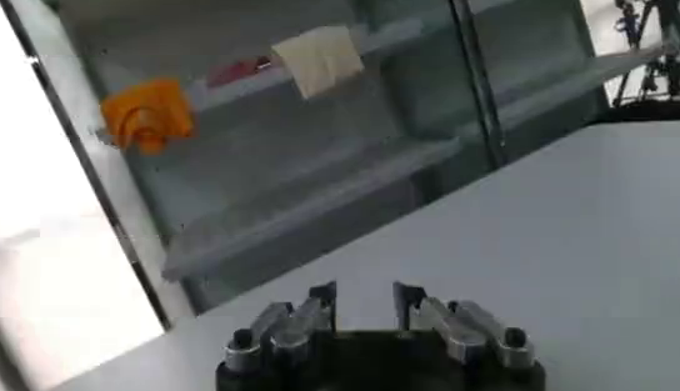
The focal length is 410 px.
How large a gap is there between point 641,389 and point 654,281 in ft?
0.343

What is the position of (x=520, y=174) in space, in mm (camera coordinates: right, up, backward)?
(259, 30, -589)

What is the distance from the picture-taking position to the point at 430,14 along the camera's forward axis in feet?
3.810

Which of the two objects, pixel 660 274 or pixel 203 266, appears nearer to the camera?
pixel 660 274

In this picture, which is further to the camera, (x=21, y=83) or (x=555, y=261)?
(x=21, y=83)

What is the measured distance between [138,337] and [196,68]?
1.028m

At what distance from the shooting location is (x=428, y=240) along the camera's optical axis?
19.30 inches

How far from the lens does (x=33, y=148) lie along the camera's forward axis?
1390mm

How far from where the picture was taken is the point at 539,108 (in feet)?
4.343

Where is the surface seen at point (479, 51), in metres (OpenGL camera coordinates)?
(0.380, 0.392, -1.117)

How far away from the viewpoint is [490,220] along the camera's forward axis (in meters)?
0.483

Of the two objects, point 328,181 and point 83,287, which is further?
point 83,287

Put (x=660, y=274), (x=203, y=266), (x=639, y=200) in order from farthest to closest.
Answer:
(x=203, y=266)
(x=639, y=200)
(x=660, y=274)

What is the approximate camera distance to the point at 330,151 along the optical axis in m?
1.500

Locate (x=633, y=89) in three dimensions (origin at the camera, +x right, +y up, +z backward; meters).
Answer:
(1.472, 0.533, -2.045)

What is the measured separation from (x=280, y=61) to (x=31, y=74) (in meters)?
0.918

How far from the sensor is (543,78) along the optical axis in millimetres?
1719

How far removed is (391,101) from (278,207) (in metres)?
0.635

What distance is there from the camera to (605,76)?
4.597 feet

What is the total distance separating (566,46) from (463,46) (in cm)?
102.5

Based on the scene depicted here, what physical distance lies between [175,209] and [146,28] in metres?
0.576

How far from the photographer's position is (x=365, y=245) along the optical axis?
1.794 feet

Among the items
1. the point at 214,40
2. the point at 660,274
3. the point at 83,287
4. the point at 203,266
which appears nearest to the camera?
the point at 660,274
